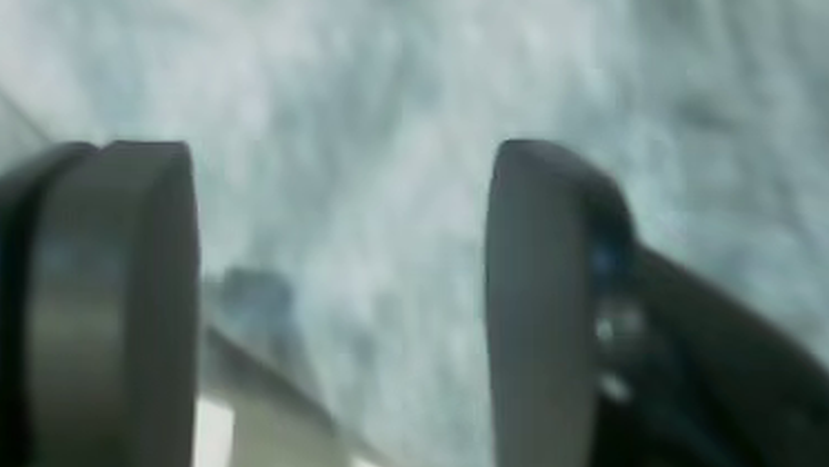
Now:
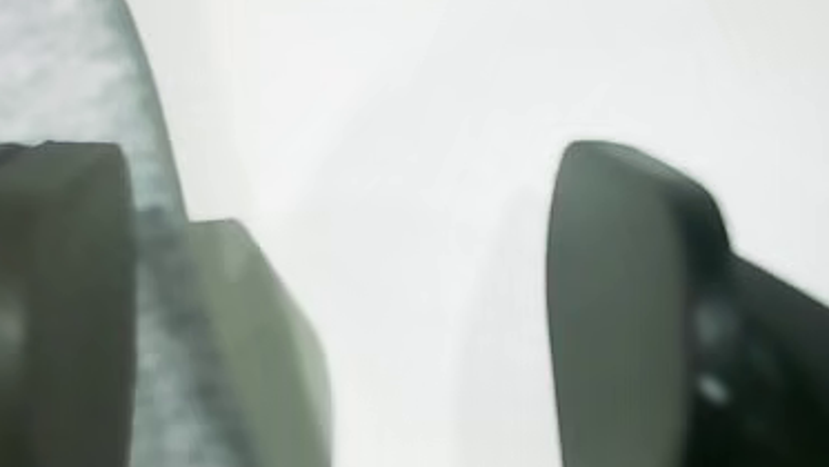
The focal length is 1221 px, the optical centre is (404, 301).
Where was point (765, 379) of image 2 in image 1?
on the gripper
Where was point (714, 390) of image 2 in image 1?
on the gripper
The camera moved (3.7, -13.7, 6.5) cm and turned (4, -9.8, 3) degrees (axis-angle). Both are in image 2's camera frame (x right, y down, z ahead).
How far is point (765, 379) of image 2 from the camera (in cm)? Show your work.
Match in image 1: it moves with the camera, so can't triangulate
Estimated depth ≈ 7.8 cm
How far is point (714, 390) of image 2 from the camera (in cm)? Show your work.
Match in image 1: it moves with the camera, so can't triangulate
Estimated depth ≈ 8.0 cm
